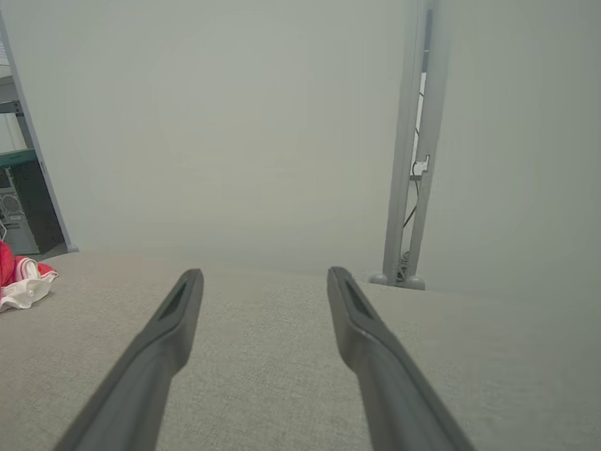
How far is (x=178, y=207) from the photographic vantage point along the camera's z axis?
781 millimetres

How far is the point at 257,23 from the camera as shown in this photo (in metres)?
0.611

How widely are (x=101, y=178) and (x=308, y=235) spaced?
59.5cm

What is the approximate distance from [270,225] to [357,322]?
66.2cm

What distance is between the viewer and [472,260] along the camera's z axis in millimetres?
667

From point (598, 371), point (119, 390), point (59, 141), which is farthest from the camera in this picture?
point (59, 141)

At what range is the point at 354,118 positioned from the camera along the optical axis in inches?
24.78

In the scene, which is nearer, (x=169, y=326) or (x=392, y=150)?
(x=169, y=326)

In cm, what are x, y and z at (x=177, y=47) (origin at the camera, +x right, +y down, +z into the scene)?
(-26.1, -37.8, 65.4)

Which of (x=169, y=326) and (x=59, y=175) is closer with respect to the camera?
(x=169, y=326)

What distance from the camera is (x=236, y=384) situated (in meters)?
0.246

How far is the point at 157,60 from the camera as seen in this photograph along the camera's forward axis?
0.672 m

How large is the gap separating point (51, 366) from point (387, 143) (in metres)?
0.622

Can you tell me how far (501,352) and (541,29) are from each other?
1.680 feet

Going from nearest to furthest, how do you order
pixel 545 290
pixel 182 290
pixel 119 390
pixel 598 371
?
pixel 119 390 → pixel 182 290 → pixel 598 371 → pixel 545 290

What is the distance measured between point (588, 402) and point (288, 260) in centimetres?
57.6

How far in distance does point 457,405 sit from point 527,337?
0.140m

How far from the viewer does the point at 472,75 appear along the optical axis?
22.40 inches

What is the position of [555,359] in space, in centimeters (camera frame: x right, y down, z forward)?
(22.9, 12.1, 29.0)

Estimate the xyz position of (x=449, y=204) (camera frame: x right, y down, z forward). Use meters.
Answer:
(0.286, -0.039, 0.644)

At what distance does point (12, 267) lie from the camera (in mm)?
380

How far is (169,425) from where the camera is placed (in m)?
0.208
